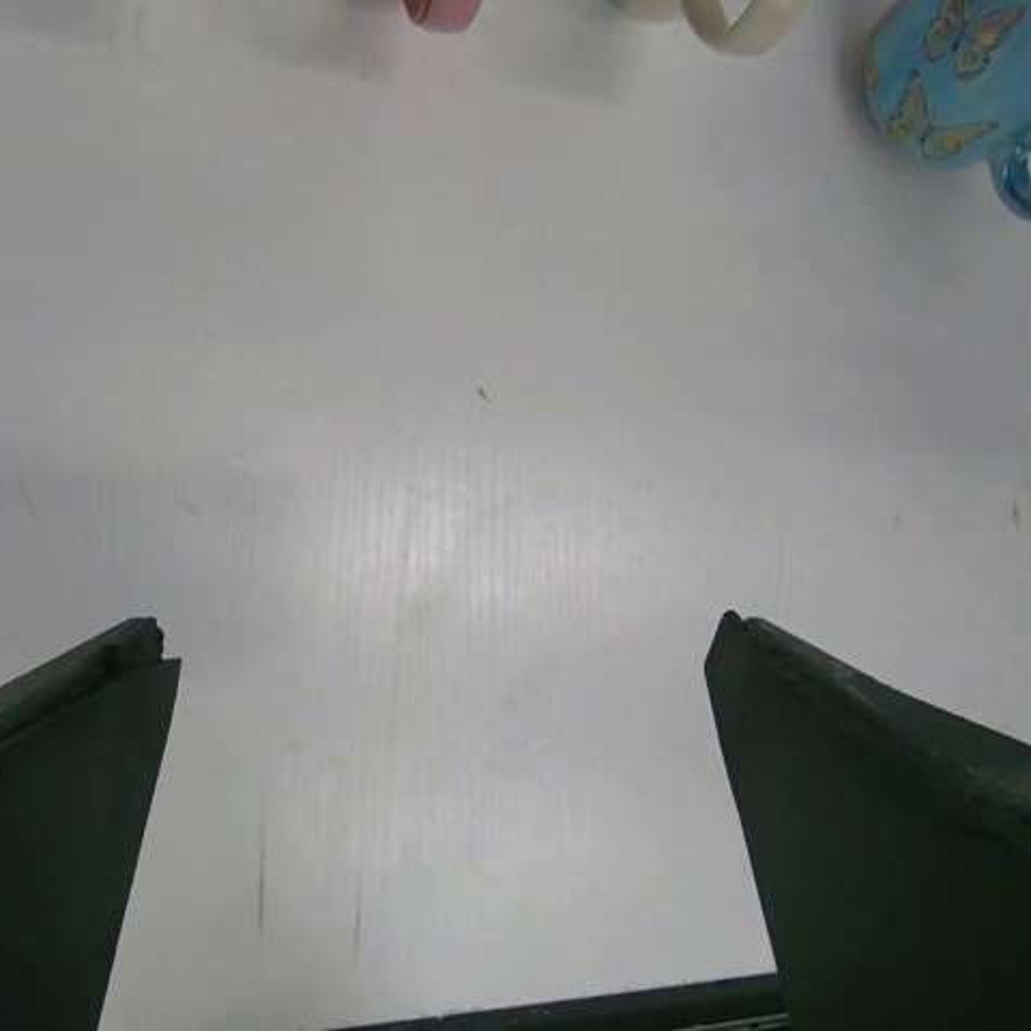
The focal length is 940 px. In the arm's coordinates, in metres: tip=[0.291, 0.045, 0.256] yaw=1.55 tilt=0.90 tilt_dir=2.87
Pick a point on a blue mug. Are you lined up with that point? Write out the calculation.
Blue mug: at (982, 65)
Going straight down, the gripper lands at: (283, 561)
Error right in the picture ≈ 0.274 m
Error up in the picture ≈ 0.205 m
Picture right, in the arm's axes = (cos(yaw), sin(yaw)) = (cos(1.55), sin(1.55)) = (0.021, 1.000)
Picture up, in the arm's axes = (-sin(yaw), cos(yaw)) = (-1.000, 0.021)
Move = error right × picture right + error up × picture up = 0.274 × (0.021, 1.000) + 0.205 × (-1.000, 0.021) = (-0.199, 0.278) m
New position = tip + move = (0.291, 0.045) + (-0.199, 0.278) = (0.092, 0.323) m
Distance to move = √((-0.199)² + 0.278²) = 0.342 m
Lined up (within 0.02 m)? 0.342 ≥ 0.02, so no
